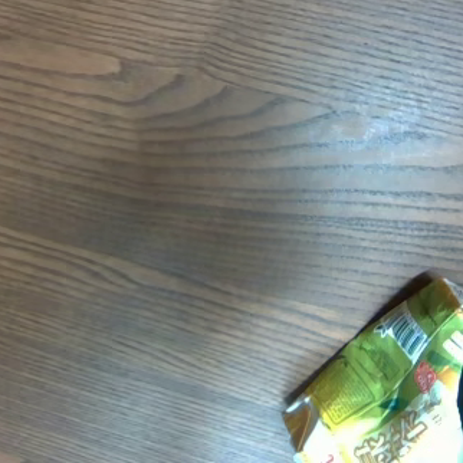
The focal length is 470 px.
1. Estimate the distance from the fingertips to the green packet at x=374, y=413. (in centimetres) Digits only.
20.3
